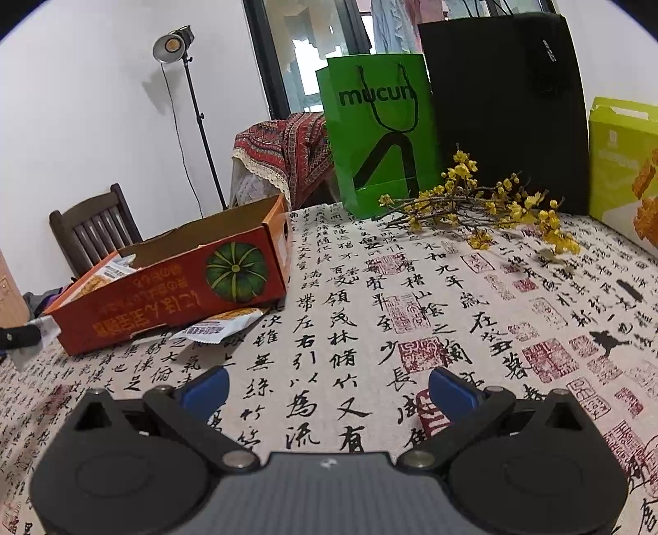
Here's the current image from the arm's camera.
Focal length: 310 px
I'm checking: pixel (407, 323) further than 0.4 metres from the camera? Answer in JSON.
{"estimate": false}
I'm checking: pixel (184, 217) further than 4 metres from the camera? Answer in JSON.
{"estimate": false}
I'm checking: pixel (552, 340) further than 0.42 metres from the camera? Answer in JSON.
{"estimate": false}
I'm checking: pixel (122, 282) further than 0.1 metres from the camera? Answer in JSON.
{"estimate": true}
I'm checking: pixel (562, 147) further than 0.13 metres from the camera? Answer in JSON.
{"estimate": true}
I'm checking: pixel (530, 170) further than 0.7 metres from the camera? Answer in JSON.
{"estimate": false}
